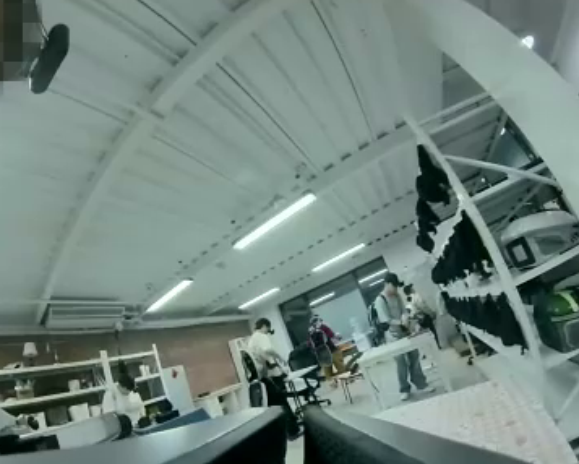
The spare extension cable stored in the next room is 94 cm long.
[request] quick q: pixel column 263, row 328 under 2 metres from the cam?
[reply] No
[request] From where this photo was taken, how far away is the spot located at column 488, row 421? Reply in plain English.
[reply] The distance from the camera to the spot located at column 488, row 421 is 0.50 metres.
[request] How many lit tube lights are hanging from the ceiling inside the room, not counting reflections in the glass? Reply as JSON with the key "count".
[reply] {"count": 4}
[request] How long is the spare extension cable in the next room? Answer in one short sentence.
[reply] The spare extension cable is 94 cm long.
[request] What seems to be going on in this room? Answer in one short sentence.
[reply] Several people seem to be working at tables in a workshop-like room.
[request] Which of pixel column 150, row 404 and pixel column 409, row 398 is at the front, depth-wise? Reply in plain English.
[reply] Looking at pixel column 150, row 404 and pixel column 409, row 398, what sits nearer the lens is pixel column 409, row 398.
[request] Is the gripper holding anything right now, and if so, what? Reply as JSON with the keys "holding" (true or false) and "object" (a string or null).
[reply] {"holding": false, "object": null}
